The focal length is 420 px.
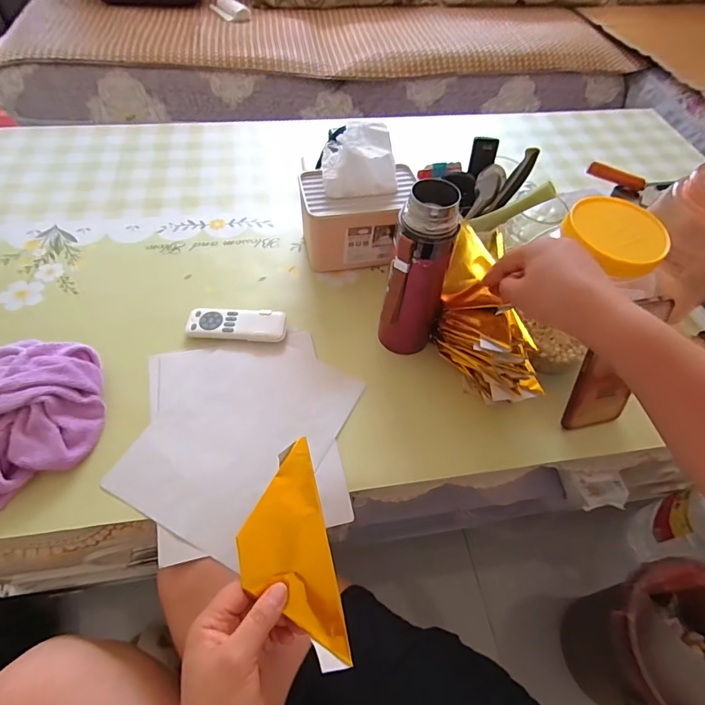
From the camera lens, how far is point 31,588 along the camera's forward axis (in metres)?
0.697

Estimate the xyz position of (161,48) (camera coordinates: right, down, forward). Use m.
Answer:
(-0.516, -0.822, 1.145)

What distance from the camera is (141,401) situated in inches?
19.26

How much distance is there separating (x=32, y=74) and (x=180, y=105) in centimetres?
36.4

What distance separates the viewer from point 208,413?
47.7 cm

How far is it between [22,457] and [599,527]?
3.986 ft

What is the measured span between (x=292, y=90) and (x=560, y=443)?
3.815 feet

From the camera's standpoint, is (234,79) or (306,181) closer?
(306,181)

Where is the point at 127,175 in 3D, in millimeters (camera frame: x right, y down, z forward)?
(-396, -312, 744)

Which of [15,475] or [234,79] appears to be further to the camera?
[234,79]

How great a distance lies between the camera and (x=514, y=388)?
1.560ft

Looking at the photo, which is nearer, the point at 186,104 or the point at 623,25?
the point at 186,104

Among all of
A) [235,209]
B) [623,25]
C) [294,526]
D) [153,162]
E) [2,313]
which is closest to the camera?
[294,526]

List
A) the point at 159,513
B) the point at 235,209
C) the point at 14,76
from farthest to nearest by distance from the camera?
the point at 14,76
the point at 235,209
the point at 159,513

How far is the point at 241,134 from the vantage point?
33.57 inches

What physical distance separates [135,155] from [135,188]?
0.315 feet

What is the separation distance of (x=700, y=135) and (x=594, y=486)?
1051 millimetres

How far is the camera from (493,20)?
1.412 metres

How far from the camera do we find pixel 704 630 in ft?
2.200

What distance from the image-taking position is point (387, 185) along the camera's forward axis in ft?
1.912

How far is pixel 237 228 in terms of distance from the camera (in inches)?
26.65

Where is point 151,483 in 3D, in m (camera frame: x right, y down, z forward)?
(-0.205, 0.134, 0.432)

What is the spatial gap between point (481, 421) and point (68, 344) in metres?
0.494
